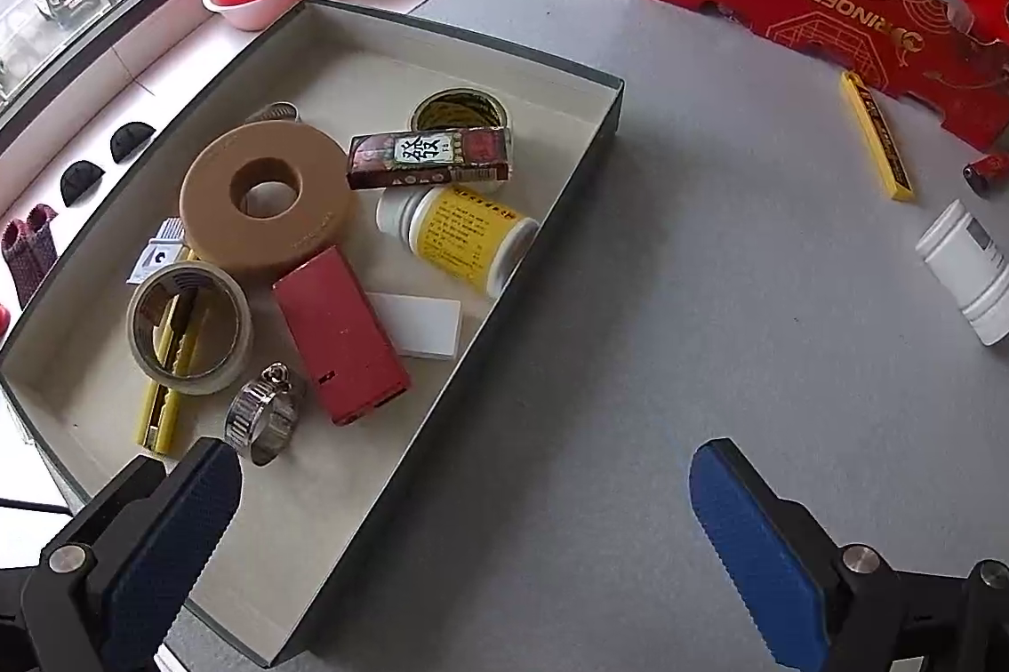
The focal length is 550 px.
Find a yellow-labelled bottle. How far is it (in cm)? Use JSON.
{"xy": [460, 229], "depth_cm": 20.3}
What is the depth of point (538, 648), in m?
0.167
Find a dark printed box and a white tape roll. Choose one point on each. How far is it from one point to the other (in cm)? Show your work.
Dark printed box: pixel (430, 158), depth ≈ 21.1 cm
White tape roll: pixel (190, 330), depth ≈ 21.9 cm
Gap across the image ≈ 12.7 cm
Depth gap = 21.9 - 21.1 = 0.8 cm
Distance = √(gap across the image² + depth gap²) = √(12.7² + 0.8²) = 12.7 cm
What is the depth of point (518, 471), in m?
0.199
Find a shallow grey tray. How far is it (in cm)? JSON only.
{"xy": [553, 212], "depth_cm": 21.3}
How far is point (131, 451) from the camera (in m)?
0.209
